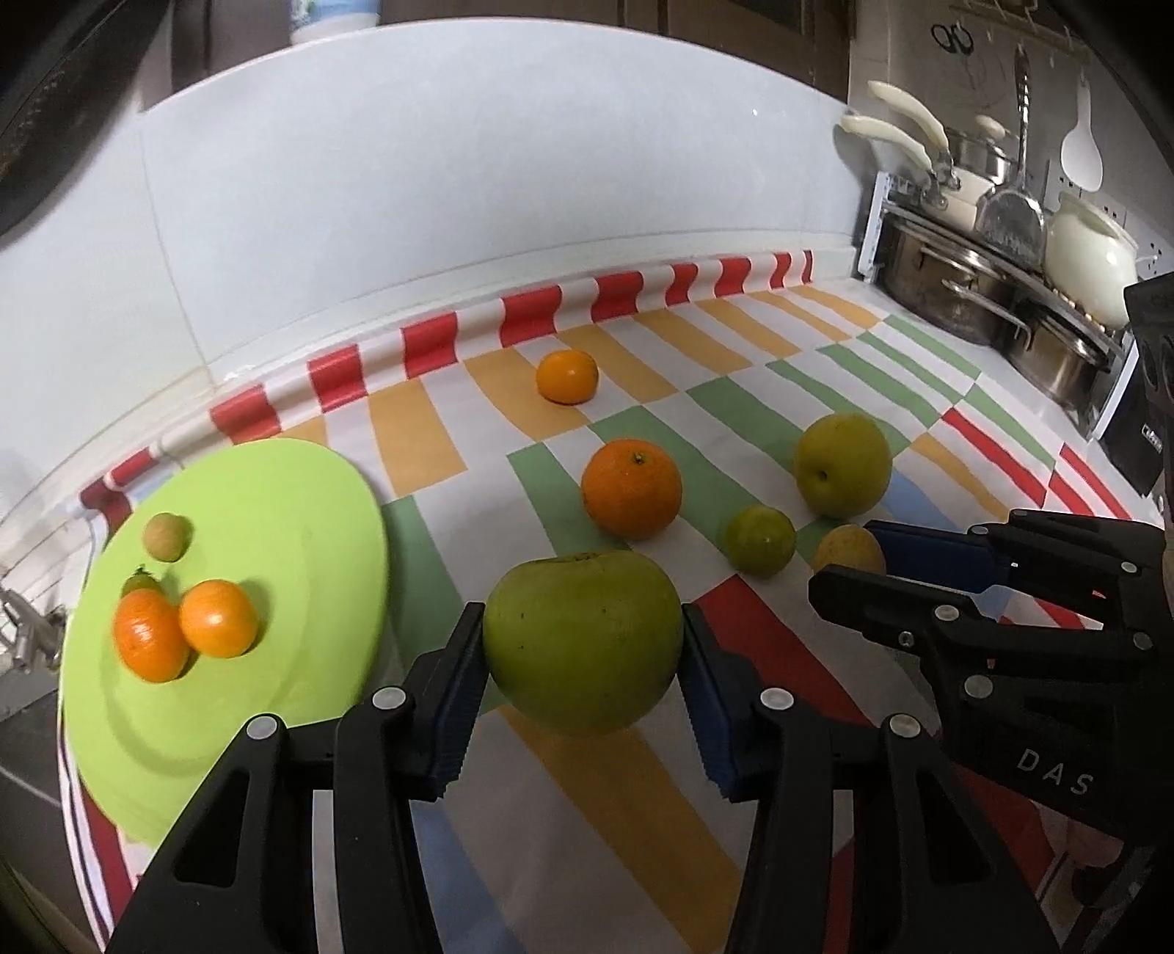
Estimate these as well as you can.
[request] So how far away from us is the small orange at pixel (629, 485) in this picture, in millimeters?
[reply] It's 171 millimeters away.
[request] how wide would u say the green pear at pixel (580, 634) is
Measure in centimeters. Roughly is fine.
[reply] Looks like 5 centimeters.
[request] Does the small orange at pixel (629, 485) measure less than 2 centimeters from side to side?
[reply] No.
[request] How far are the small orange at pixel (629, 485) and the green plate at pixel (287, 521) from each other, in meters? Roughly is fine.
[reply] roughly 0.16 meters
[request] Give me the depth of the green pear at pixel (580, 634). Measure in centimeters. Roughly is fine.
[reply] Looks like 9 centimeters.
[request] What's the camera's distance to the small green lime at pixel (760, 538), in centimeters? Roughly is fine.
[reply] 16 centimeters or so.
